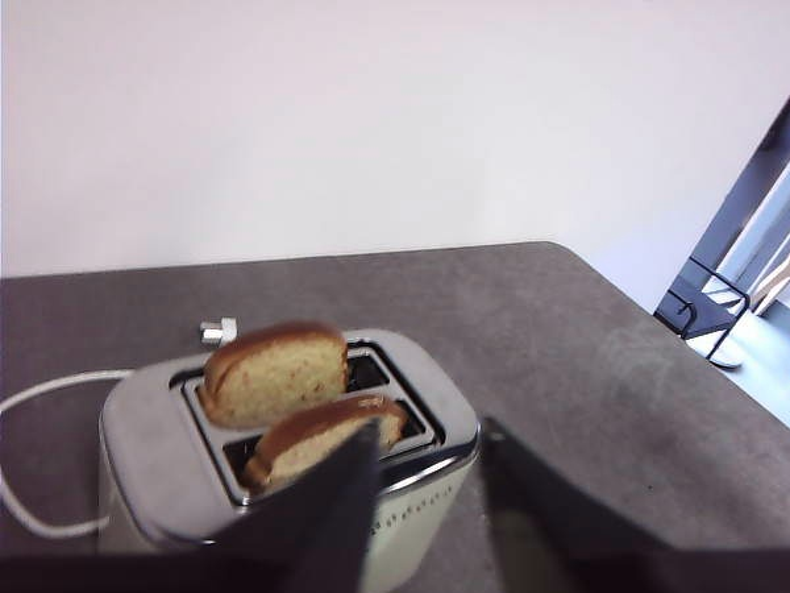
sideways and up-down TCP shift to the toaster at (159, 450) (mm; positive means right and up): (-164, -130)
finger-to-bread at (273, 373) gap (mm): 296
the toaster at (159, 450) distance from viewpoint (mm): 362
